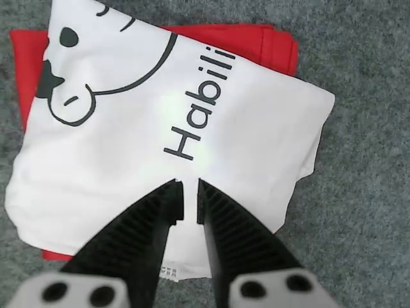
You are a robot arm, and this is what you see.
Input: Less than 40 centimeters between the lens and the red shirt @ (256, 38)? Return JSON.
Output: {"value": true}
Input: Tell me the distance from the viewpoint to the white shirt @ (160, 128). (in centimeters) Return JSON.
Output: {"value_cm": 16.9}
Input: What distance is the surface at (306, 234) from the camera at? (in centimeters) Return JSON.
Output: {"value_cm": 23.7}
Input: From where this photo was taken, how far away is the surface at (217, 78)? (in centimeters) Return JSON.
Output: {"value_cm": 16.8}
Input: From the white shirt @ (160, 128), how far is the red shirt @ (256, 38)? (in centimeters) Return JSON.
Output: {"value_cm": 8.1}
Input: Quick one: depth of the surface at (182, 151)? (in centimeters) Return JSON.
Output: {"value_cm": 17.3}
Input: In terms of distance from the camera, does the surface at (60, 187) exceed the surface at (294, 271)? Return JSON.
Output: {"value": true}
